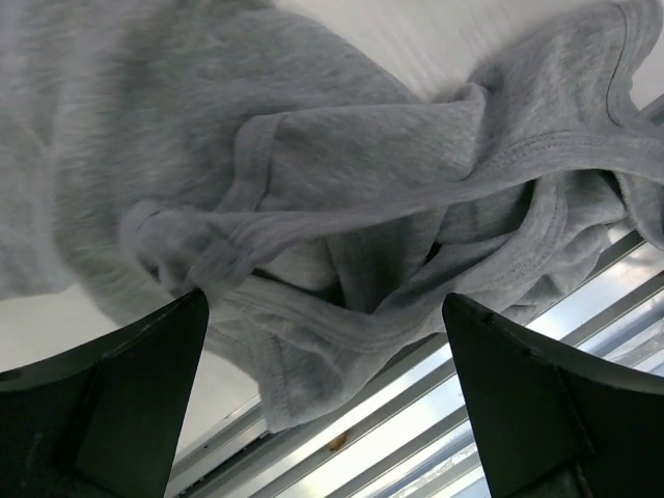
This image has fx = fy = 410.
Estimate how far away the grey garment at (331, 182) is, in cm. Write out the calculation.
True size ≈ 14.8 cm
Edges: (331, 34), (331, 410)
Apparent size = 410 - 34 = 376 px
Depth = focal length × true size / apparent size = 410 × 14.8 / 376 = 16.1 cm
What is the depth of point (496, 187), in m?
0.143
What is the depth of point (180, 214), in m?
0.141
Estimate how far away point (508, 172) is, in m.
0.144
